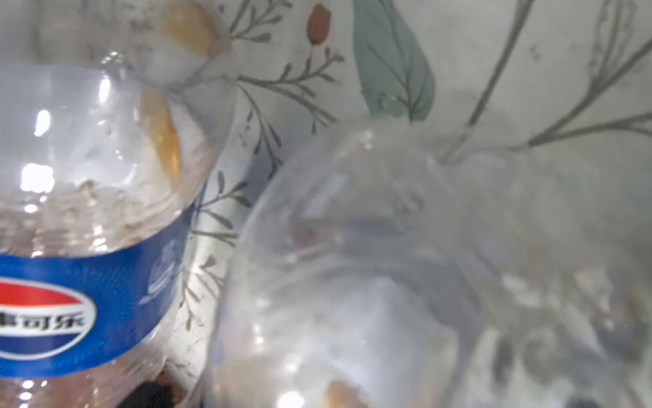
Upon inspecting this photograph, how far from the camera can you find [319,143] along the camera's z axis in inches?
4.57

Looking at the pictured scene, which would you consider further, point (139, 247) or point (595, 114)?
point (139, 247)

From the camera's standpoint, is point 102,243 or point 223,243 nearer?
point 102,243

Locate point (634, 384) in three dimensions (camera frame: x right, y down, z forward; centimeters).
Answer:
(6.0, 3.3, 9.6)

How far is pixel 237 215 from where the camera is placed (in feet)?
0.472

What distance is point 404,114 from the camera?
100 mm

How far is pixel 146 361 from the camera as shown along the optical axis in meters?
0.138

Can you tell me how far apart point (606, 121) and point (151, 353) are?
120 millimetres

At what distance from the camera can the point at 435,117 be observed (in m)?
0.096

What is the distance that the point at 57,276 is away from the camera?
97mm

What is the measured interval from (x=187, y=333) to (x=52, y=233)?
10.3 cm

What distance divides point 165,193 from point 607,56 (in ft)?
0.274

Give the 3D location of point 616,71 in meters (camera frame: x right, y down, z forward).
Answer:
(0.048, -0.020, 0.074)

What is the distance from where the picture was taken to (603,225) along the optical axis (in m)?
0.087

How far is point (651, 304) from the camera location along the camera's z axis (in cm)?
8.8

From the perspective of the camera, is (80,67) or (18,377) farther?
(18,377)

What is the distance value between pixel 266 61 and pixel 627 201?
8.1cm

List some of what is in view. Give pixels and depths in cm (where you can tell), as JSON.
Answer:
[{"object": "clear blue-labelled bottle", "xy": [411, 309]}, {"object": "blue-capped cola bottle", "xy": [48, 160], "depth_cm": 8.9}]
